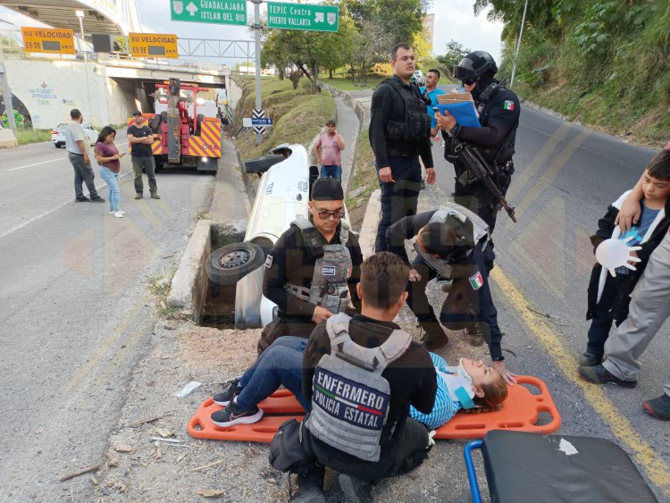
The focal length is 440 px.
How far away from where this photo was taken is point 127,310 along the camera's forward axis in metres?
4.38

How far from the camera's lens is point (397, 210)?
3.94m

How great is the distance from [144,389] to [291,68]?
3159 cm

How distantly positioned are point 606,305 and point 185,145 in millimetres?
12201

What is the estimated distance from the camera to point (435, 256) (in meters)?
2.86

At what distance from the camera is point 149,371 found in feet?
10.7

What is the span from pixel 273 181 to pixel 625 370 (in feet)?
16.1

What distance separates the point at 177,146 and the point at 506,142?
11.0 m

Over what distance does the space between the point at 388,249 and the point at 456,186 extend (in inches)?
33.5

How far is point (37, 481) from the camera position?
92.4 inches

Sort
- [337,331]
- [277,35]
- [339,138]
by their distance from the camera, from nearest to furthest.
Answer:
1. [337,331]
2. [339,138]
3. [277,35]

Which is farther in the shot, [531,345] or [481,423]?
[531,345]

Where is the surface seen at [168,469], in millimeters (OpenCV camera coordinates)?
(-886, 1159, 2344)

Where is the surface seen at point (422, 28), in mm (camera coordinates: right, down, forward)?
(9088, -23303, 46000)

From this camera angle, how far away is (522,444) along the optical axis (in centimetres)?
173

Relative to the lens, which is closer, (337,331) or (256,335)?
(337,331)

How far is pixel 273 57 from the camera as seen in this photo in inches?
1097

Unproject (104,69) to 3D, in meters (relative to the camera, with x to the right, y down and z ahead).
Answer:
(-16.81, -13.32, 32.22)

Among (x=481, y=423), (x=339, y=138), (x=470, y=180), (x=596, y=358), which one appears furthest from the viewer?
(x=339, y=138)

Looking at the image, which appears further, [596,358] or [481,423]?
[596,358]

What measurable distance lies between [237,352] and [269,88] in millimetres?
36092

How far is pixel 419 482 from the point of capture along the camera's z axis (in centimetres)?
224

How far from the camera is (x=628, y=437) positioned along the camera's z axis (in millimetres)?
2443
